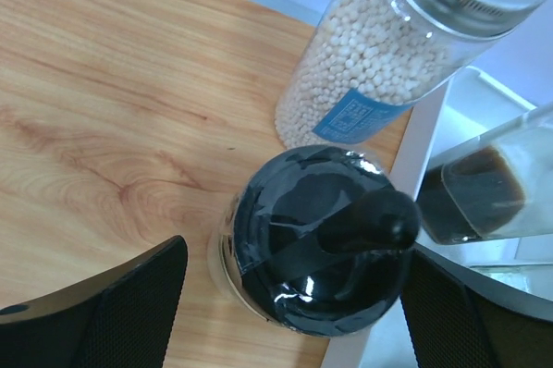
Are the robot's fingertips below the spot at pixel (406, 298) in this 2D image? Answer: No.
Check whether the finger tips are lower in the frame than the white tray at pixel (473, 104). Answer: Yes.
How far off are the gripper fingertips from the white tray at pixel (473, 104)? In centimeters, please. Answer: 19.8 cm.
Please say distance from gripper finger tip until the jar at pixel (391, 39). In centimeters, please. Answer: 8.8 cm.
